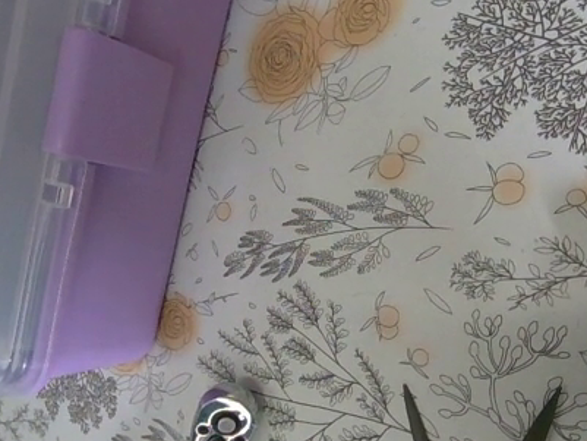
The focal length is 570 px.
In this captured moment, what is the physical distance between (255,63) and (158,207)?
3.23 inches

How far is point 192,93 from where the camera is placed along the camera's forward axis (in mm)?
276

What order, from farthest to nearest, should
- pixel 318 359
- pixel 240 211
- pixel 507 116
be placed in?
pixel 240 211 > pixel 318 359 > pixel 507 116

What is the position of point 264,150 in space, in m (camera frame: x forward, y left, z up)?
(0.269, 0.014, 0.032)

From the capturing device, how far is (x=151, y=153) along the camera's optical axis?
252mm

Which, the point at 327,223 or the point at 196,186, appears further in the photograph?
the point at 196,186

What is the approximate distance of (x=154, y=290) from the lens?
282 mm

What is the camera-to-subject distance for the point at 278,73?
0.877 ft

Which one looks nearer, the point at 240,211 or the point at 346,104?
the point at 346,104

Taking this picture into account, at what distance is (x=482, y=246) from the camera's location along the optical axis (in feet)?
0.68

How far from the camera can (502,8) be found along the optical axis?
8.32 inches

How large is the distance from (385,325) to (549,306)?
0.06 metres

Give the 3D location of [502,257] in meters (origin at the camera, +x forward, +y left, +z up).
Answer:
(0.203, -0.075, -0.013)

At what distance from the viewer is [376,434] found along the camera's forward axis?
224mm

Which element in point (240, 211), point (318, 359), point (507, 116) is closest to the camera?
point (507, 116)

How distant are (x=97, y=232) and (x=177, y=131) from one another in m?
0.06

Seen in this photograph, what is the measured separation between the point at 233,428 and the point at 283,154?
123 mm

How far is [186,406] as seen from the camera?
0.929 ft

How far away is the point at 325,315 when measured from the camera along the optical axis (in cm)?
24.2

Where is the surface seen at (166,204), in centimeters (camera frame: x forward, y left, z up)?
(27.7, 6.1, 0.7)

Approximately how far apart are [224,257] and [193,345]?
0.05 metres

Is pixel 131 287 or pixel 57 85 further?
pixel 131 287

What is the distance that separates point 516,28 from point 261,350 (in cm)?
16.8
